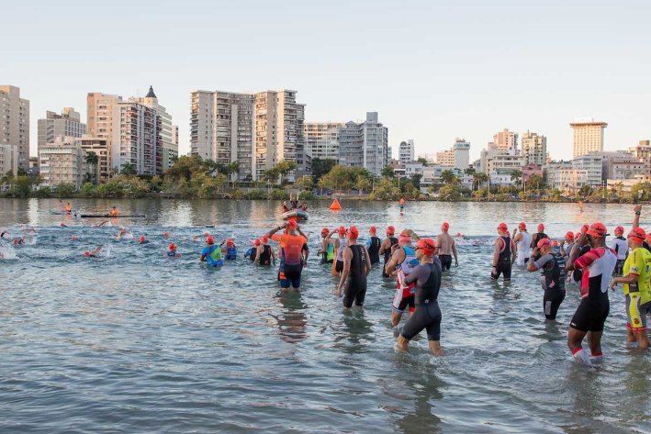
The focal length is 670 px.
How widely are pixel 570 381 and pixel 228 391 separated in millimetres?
4741

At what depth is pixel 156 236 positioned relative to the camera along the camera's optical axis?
39.4m

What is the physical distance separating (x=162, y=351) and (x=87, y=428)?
3644 mm

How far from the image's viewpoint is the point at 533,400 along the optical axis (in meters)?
8.43

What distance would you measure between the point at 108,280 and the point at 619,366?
49.1 ft

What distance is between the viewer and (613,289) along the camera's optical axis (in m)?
18.8

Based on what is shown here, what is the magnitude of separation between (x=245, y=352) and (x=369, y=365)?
222 cm

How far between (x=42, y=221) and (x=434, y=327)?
159 ft

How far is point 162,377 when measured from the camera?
957 cm

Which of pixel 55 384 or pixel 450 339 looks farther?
pixel 450 339

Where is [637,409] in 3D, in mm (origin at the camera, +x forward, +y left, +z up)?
(8069, -3819, -2364)

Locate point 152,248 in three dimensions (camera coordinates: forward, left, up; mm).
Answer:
(30935, 8019, -1476)

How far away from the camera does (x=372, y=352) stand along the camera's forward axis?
1092cm

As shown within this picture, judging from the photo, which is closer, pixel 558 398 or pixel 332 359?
pixel 558 398

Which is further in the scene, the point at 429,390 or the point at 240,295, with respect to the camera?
the point at 240,295

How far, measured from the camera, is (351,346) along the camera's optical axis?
11.4 m

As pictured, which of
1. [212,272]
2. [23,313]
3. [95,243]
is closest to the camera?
[23,313]

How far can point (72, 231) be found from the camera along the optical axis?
40.7m

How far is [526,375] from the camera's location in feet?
31.4

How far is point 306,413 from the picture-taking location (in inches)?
315

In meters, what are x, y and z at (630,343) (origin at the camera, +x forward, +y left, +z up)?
(11.39, -5.25, -2.19)

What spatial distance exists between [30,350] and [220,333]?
330 centimetres

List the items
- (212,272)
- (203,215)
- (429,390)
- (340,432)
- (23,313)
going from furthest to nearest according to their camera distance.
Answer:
(203,215) > (212,272) > (23,313) > (429,390) > (340,432)
